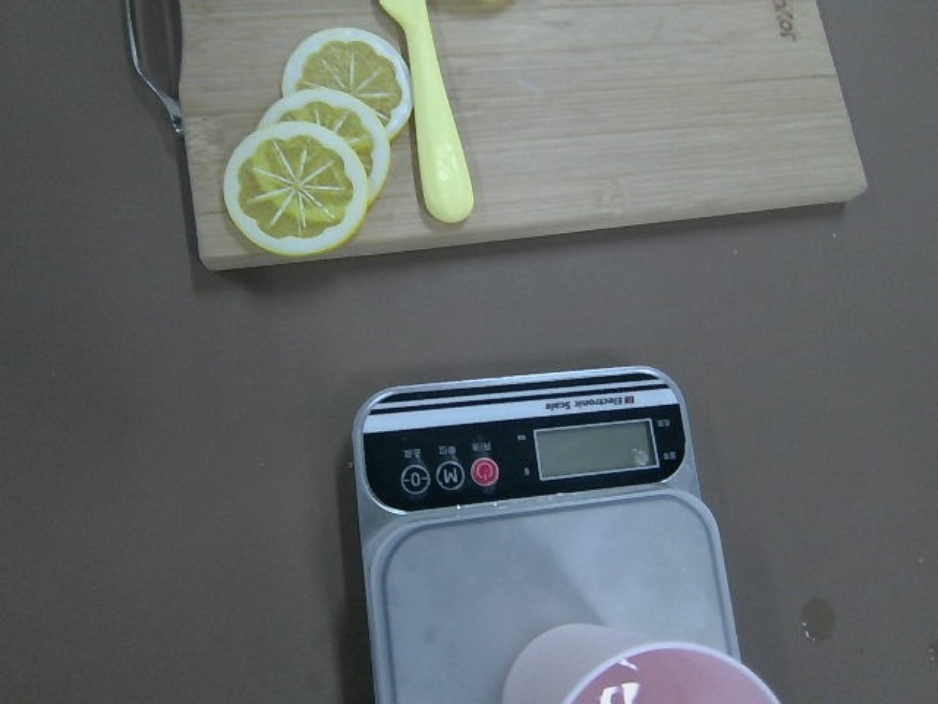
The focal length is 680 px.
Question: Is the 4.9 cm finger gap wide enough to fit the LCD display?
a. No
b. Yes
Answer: b

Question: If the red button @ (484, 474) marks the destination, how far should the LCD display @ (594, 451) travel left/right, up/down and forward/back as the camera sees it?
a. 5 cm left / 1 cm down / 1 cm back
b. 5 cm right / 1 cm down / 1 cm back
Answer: a

